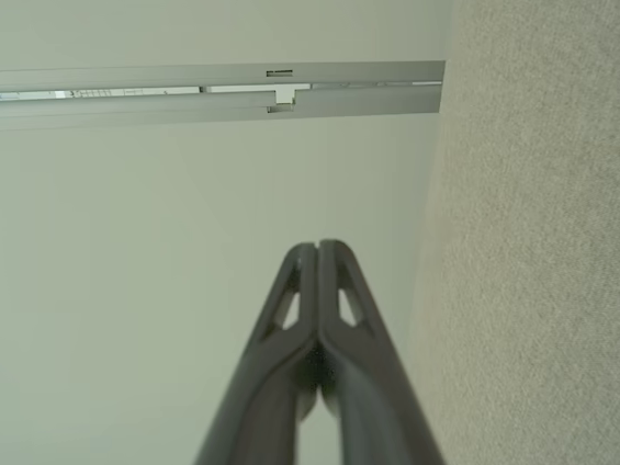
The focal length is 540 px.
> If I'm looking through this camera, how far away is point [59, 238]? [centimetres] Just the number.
82.0
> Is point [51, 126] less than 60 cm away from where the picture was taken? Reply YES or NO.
NO
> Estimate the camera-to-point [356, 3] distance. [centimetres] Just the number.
67.2
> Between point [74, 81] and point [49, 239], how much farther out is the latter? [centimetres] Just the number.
13.0
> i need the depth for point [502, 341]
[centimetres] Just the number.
29.6
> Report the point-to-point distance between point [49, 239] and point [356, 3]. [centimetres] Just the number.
56.5
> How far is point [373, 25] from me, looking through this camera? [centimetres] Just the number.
69.1
